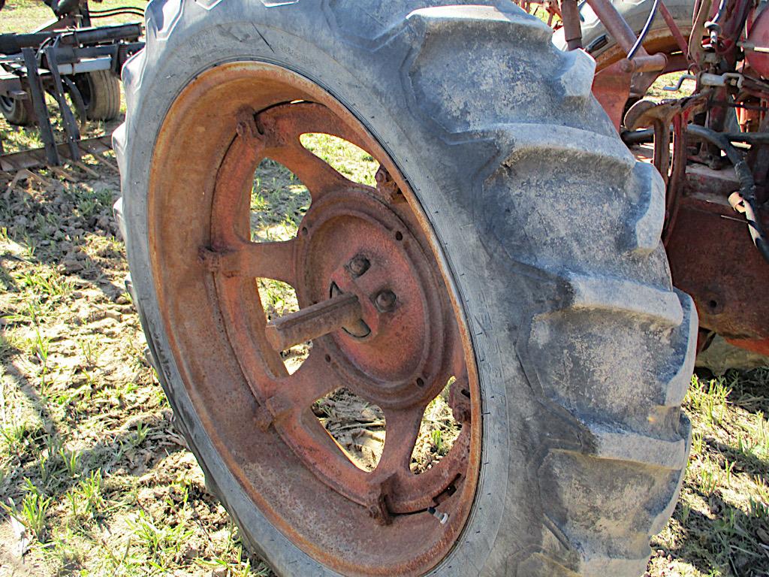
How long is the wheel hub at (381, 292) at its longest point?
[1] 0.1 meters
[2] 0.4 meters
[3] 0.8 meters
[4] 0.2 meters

2

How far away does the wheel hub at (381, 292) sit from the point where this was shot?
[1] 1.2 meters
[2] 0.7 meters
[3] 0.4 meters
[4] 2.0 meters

4

